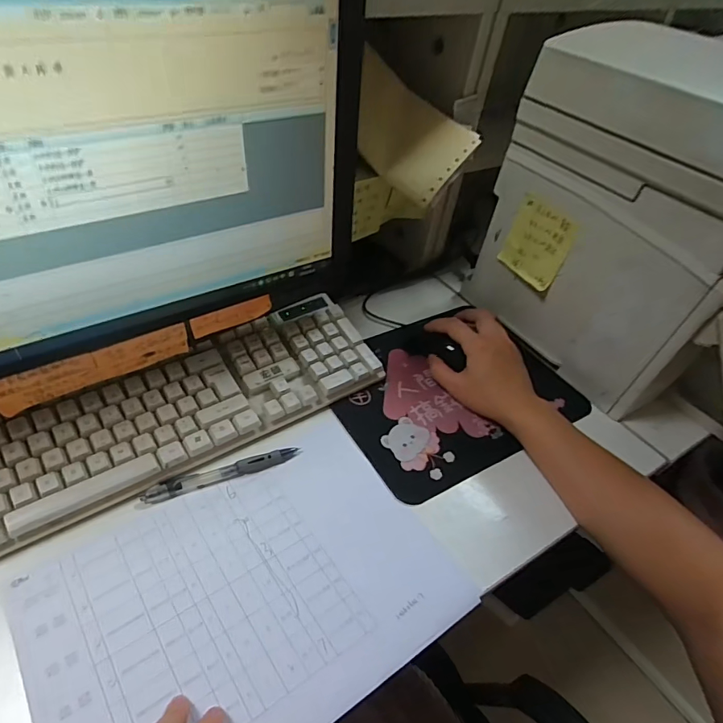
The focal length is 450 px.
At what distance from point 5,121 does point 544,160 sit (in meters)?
0.439

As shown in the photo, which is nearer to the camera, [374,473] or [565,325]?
[374,473]

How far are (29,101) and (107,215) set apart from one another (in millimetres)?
71

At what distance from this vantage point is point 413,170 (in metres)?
0.506

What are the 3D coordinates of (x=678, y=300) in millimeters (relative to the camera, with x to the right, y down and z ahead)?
(260, -46, 401)

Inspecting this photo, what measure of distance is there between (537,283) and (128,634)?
0.499m

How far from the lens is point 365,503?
381mm

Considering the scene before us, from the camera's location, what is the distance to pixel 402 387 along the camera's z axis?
490 millimetres

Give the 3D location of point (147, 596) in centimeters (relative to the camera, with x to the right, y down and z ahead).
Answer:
(-15.9, 17.4, 30.2)

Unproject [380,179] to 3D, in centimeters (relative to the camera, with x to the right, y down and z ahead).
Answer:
(1.7, -18.8, 51.5)

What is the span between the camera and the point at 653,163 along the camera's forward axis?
0.401 meters

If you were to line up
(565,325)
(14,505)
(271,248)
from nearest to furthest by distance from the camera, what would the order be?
(14,505) < (271,248) < (565,325)

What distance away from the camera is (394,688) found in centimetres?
47.0

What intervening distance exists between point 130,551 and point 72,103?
0.302 metres

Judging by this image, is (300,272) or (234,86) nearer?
(234,86)

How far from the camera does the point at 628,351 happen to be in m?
0.449

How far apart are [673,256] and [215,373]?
0.405 m

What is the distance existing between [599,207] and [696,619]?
34.7cm

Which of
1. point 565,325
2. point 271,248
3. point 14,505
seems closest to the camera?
point 14,505

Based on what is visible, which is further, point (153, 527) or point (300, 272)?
point (300, 272)

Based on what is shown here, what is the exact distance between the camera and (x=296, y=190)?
39.9 cm

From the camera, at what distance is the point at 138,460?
360mm

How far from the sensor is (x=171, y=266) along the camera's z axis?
0.374 m
